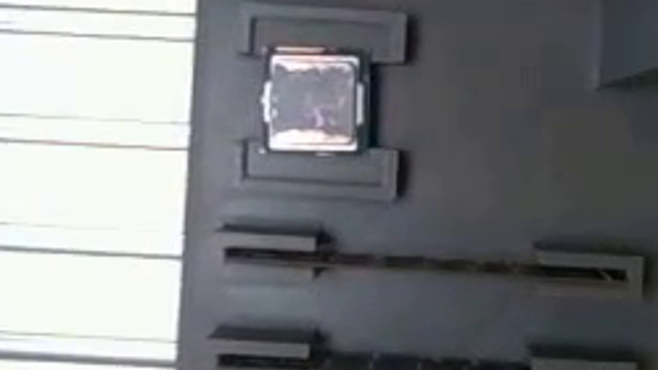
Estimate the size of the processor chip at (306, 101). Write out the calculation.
Physical span ~ 3.5 cm
Edge pixels: (262, 100), (365, 104)
Apparent span = sqrt((365 - 262)**2 + (104 - 100)**2) = 103 px
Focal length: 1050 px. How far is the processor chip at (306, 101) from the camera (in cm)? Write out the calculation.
Depth = focal length * physical span / apparent span = 1050 * 3.5 / 103 = 35.7 cm
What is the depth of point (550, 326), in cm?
36.9
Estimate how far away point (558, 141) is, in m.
0.368
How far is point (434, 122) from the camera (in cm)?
36.8
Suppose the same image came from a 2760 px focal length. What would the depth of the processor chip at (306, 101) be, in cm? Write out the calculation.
Depth = focal length * physical span / apparent span = 2760 * 3.5 / 103 = 93.8 cm
